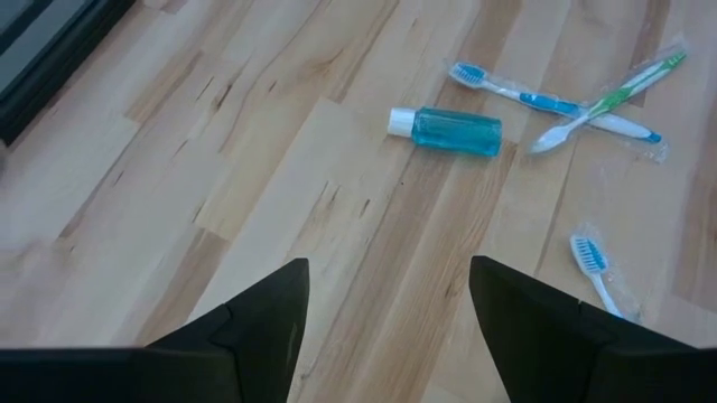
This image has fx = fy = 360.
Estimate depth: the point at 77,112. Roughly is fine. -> around 0.33 m
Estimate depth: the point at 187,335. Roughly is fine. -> around 0.06 m
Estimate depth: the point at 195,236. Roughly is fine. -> around 0.29 m
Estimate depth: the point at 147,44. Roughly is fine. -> around 0.35 m
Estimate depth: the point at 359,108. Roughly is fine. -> around 0.32 m
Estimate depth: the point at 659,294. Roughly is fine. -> around 0.26 m
